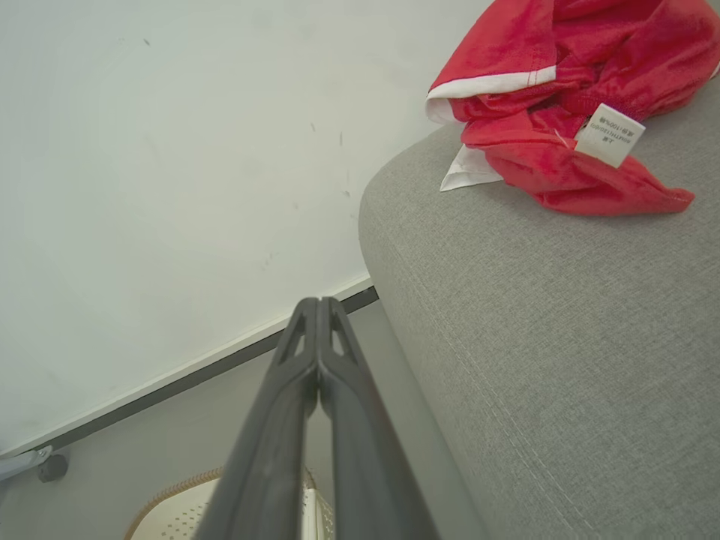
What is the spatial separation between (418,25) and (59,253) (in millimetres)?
691

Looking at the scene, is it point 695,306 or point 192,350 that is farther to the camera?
point 192,350

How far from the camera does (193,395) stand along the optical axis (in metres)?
0.80

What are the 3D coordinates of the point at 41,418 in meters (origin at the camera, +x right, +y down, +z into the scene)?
(-0.777, 0.359, 0.784)

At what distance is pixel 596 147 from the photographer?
0.21 metres

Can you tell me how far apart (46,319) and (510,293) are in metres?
0.83

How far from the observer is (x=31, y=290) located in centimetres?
61.9

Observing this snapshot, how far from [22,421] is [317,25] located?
107.4 centimetres

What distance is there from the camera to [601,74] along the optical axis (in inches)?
10.88

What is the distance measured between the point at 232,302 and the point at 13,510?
78.1 cm

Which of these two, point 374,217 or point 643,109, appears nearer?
point 643,109

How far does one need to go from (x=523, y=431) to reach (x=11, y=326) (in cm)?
90.0

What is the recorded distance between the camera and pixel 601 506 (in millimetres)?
161

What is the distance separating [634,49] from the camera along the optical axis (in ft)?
0.84

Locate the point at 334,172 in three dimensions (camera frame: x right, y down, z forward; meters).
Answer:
(-0.045, -0.165, 0.631)

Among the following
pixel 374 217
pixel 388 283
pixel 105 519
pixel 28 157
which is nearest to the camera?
pixel 388 283

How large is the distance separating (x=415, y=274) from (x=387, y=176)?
180 millimetres

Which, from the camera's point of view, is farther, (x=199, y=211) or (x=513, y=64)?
(x=199, y=211)

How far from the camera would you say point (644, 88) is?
25.7 cm

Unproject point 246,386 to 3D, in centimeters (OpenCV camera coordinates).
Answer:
(-24.8, 25.4, 75.9)

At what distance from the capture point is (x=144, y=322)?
70.7 centimetres

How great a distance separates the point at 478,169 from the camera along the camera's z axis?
1.116 feet

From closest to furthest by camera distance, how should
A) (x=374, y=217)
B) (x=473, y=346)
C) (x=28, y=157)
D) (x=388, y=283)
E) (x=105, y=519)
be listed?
(x=473, y=346) < (x=388, y=283) < (x=374, y=217) < (x=28, y=157) < (x=105, y=519)
